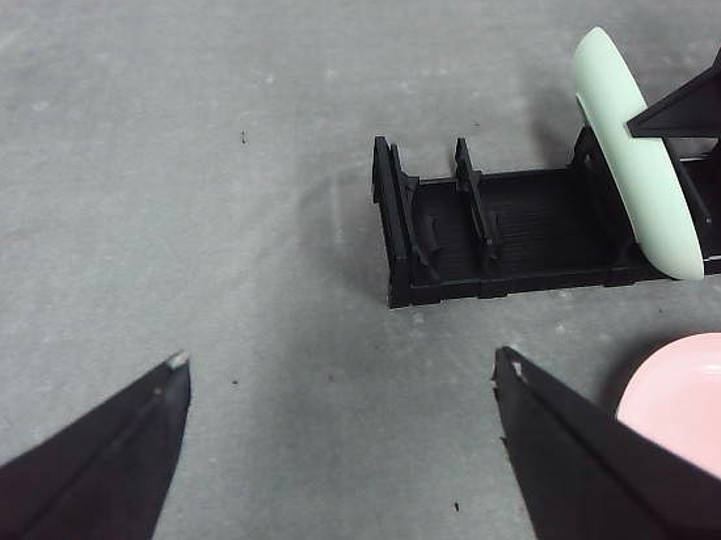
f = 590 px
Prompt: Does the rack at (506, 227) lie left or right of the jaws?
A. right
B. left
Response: A.

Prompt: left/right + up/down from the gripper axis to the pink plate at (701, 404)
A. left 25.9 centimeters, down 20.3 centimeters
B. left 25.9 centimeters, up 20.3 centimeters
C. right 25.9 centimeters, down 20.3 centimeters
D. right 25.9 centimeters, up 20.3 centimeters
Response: C.

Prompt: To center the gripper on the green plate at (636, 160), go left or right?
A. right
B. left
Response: A.

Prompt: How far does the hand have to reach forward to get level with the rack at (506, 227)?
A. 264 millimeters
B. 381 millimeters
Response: B.

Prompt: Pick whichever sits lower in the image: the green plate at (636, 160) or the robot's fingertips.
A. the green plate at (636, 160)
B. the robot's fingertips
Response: B.

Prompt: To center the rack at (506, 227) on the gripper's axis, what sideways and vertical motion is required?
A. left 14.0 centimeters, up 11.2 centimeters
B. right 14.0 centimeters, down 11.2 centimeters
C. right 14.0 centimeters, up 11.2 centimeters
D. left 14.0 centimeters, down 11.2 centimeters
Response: B.

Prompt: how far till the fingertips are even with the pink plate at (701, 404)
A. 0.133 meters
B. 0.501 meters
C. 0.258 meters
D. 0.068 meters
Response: C.

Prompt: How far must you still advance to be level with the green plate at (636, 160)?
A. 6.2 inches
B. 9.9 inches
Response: B.

